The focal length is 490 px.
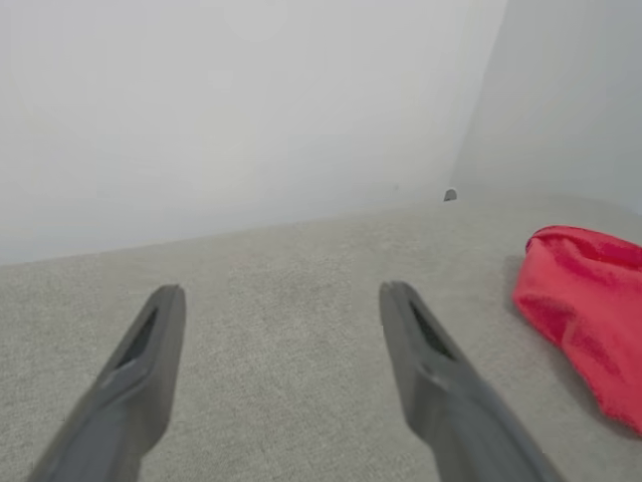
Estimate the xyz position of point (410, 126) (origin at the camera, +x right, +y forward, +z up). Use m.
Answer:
(0.122, 0.689, 0.157)

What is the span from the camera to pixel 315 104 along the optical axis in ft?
1.883

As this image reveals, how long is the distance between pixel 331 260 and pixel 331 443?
16.6 centimetres

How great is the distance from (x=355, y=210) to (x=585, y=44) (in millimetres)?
560

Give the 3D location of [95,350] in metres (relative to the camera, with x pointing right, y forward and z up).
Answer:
(-0.126, 0.268, -0.061)

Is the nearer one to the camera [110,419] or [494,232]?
[110,419]

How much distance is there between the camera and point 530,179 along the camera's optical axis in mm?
1010

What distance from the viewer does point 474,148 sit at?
0.853 m

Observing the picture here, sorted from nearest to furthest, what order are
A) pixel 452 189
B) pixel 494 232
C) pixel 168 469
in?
pixel 168 469 < pixel 494 232 < pixel 452 189

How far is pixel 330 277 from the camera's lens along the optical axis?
0.361 m

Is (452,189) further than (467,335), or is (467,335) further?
(452,189)

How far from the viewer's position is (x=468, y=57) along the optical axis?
69.0 cm

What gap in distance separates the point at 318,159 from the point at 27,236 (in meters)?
0.337

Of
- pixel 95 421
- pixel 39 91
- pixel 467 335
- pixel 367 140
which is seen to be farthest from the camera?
pixel 367 140

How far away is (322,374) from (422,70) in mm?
498

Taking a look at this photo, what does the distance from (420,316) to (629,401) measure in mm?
241

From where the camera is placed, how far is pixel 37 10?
0.370m

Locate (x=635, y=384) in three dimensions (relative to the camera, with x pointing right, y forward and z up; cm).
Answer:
(16.9, 27.8, -7.8)

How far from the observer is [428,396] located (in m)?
0.081

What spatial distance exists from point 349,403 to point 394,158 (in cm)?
49.0

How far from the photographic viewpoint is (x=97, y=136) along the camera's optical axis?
17.58 inches

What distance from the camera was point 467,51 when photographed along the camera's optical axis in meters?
0.682

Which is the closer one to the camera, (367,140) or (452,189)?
(367,140)
